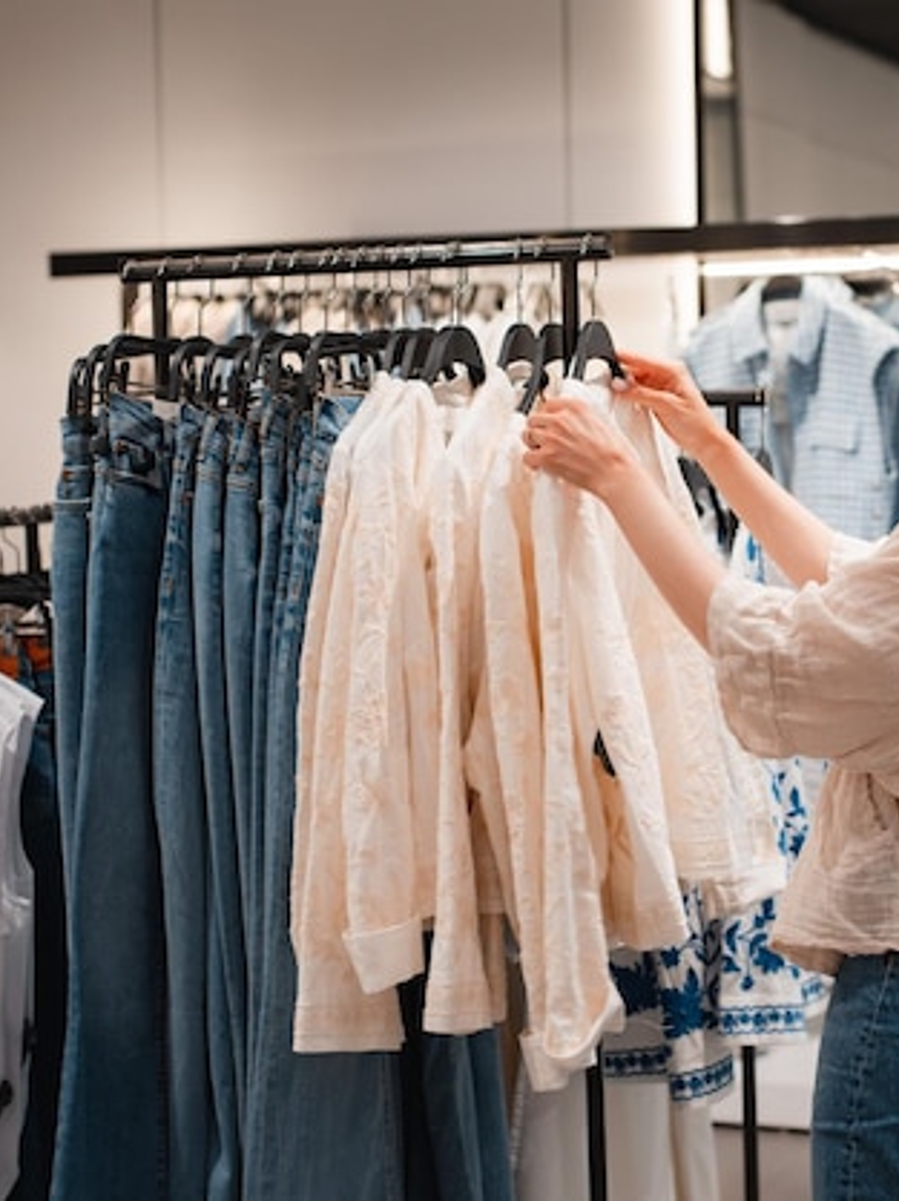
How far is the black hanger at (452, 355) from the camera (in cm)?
264.3
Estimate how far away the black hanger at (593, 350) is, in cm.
262.3
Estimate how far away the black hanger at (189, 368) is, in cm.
281.4
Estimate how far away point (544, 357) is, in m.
2.667
